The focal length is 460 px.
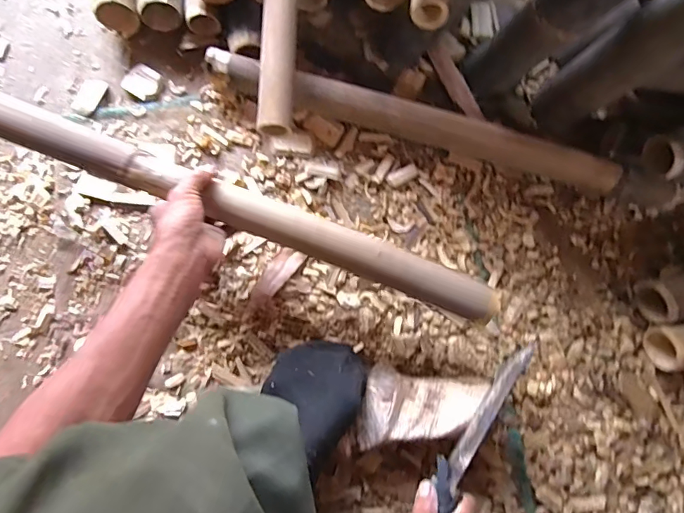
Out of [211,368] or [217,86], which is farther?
[217,86]

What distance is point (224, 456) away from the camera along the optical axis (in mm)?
199

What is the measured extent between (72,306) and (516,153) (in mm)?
630

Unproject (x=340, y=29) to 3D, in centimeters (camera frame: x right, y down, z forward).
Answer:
(-0.3, -35.2, 70.7)

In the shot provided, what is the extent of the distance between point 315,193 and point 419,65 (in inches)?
10.05

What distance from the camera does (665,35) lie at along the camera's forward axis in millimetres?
496

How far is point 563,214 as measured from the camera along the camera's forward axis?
66.0 cm

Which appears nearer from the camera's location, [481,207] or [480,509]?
[480,509]

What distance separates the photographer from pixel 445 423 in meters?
0.555

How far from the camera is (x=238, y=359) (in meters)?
0.603

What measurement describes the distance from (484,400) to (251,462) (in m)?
0.376

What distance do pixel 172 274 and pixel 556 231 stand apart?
0.513 meters

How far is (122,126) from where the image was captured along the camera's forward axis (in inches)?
26.03

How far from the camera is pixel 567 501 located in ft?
1.937

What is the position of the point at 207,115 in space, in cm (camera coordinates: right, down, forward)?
(-19.9, -20.9, 66.7)

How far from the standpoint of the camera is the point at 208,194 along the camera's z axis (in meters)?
0.525

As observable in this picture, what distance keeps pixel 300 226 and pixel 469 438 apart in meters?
0.306

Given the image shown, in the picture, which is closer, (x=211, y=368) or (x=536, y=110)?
(x=211, y=368)

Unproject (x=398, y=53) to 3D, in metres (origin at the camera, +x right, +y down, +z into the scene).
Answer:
(0.084, -0.304, 0.686)

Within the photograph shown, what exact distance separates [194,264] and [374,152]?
327mm

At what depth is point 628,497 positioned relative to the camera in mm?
593
